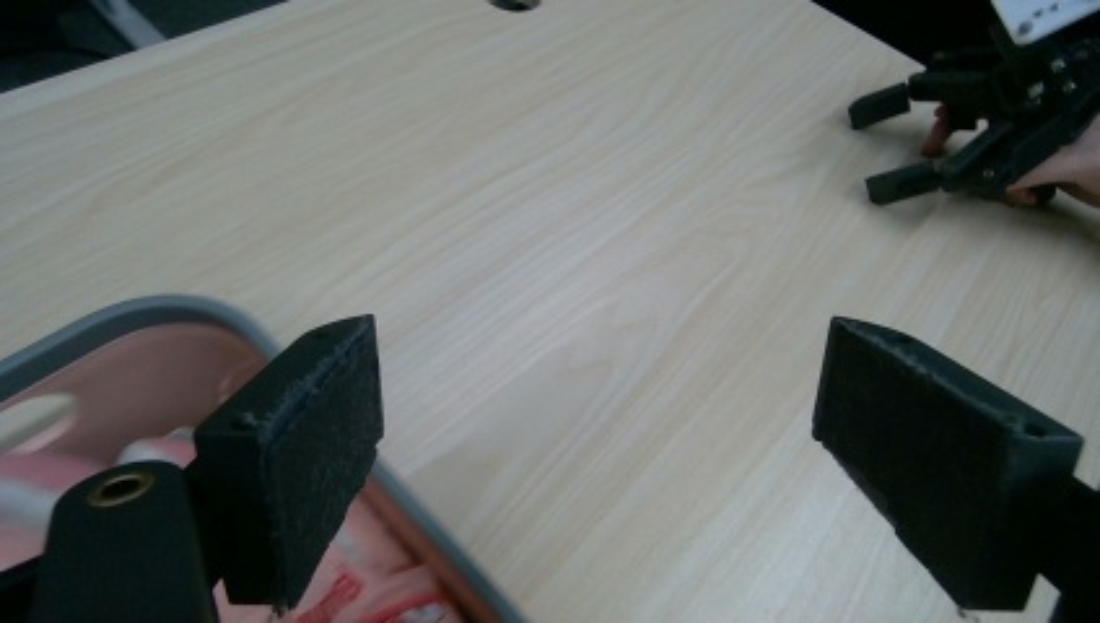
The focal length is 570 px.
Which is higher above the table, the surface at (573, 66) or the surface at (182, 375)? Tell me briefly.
It's the surface at (182, 375).
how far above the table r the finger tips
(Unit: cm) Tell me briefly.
The drop is 16.0 cm.
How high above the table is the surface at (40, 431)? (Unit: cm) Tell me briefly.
It's 5.5 cm up.
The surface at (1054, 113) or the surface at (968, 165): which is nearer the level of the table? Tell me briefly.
The surface at (968, 165) is lower.
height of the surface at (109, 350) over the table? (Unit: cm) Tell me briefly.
It's 6.8 cm up.
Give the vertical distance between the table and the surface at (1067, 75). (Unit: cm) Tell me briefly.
Its height is 9.9 cm.
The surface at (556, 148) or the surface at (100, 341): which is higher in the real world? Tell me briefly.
It's the surface at (100, 341).
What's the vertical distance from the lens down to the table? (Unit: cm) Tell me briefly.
The camera is at 25.7 cm.
